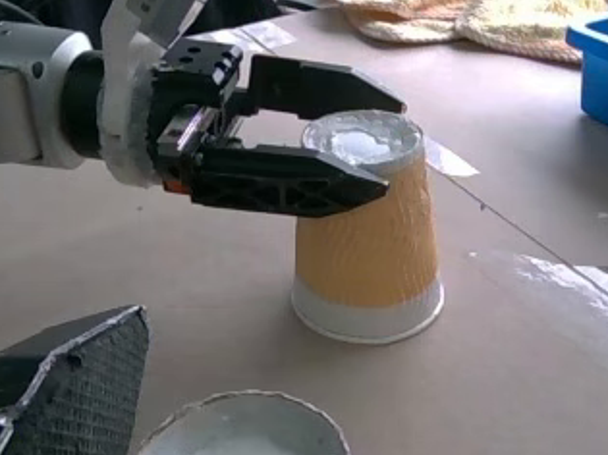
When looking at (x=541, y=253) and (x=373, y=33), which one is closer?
(x=541, y=253)

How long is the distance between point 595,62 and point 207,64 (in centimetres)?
28.9

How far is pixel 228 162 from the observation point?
0.968 feet

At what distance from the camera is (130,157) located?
1.036ft

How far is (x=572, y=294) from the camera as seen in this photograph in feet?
1.16

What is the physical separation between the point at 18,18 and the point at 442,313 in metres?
0.24

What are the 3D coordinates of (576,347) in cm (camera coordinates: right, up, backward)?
(11.8, -5.2, -32.3)

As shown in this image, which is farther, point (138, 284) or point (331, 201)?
point (138, 284)

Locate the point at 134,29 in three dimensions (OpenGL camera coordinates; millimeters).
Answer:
(-65, 76, -300)

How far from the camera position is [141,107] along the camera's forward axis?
30.9 centimetres

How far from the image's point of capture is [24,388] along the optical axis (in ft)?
0.24

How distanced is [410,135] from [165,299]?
14.3 cm

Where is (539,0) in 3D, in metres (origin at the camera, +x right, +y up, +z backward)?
(0.198, 0.191, -0.633)

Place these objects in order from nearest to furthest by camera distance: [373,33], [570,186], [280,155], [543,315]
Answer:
[280,155] < [543,315] < [570,186] < [373,33]

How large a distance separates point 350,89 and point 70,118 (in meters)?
0.13

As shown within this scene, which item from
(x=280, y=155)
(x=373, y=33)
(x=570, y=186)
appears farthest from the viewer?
(x=373, y=33)

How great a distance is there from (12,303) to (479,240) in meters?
0.23

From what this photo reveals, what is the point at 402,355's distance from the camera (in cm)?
32.9

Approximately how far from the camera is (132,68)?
302mm

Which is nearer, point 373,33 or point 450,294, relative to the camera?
point 450,294

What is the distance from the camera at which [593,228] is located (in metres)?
0.40

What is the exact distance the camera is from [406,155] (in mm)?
310

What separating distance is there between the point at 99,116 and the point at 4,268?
0.13 meters
